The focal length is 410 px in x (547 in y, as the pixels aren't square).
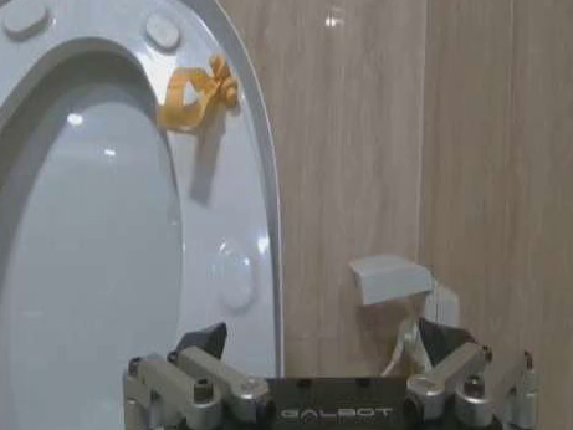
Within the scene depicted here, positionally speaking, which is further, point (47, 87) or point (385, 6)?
point (385, 6)

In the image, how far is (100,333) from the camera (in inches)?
15.84

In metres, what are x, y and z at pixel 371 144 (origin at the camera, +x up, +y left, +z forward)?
(0.087, -0.140, 0.659)

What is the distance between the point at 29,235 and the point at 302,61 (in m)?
0.428

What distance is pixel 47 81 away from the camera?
0.422 meters

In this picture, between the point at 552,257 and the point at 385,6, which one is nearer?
the point at 552,257

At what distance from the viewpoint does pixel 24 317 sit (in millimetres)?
394

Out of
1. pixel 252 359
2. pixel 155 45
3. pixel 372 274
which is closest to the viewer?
pixel 252 359

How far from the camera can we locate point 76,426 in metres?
0.380

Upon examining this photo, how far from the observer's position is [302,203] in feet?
2.099

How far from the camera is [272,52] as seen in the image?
2.145ft

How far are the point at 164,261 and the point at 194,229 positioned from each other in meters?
0.072

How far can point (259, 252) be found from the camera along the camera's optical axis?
14.34 inches

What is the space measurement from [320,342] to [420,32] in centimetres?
43.1

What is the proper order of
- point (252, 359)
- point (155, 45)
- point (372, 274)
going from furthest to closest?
1. point (372, 274)
2. point (155, 45)
3. point (252, 359)

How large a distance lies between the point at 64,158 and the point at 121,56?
9.9 cm

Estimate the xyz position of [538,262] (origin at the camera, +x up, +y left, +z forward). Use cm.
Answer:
(-4.2, -29.3, 44.8)

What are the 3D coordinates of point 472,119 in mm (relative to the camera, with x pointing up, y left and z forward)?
(111, -290, 607)

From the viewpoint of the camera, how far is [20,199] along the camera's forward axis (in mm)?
407

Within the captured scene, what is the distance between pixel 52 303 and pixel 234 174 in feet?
0.662

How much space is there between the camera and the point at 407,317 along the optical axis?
64.1cm

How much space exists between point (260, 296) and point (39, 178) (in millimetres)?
249

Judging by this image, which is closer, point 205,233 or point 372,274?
point 205,233
